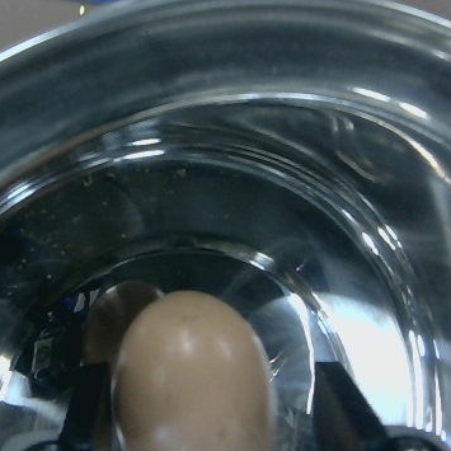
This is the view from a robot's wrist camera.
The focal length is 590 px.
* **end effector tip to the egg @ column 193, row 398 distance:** 5 mm.
